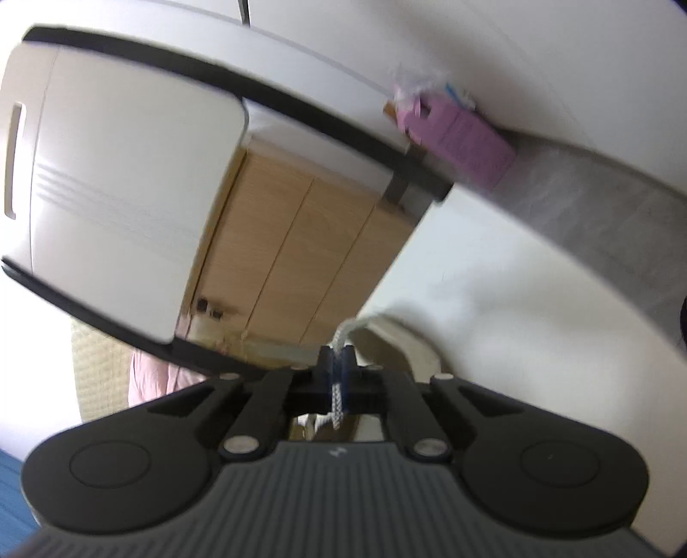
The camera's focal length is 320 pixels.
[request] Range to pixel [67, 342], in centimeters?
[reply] About 102.6 cm.
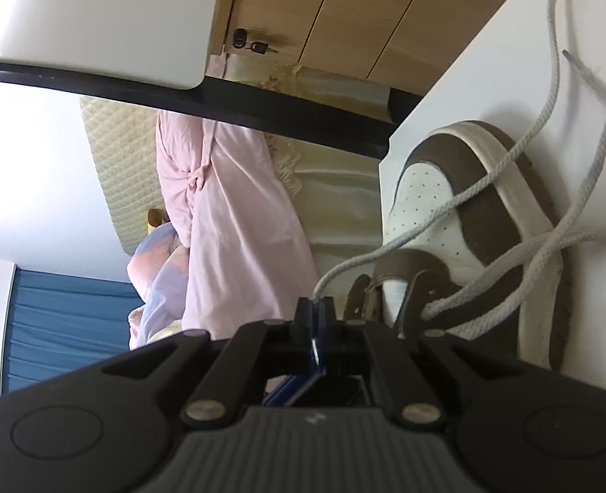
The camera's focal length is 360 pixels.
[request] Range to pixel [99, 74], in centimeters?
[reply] About 27.2 cm.
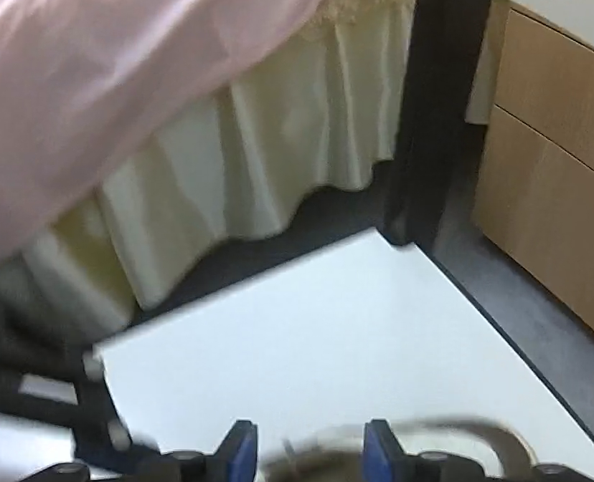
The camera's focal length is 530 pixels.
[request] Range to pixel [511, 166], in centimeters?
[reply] About 70.0 cm.
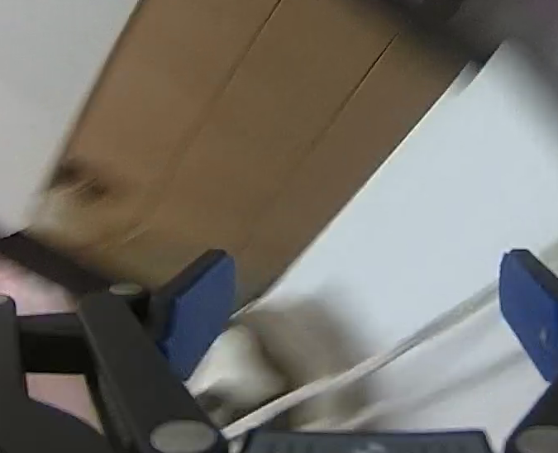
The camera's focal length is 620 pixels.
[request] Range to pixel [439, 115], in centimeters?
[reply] About 34.5 cm.
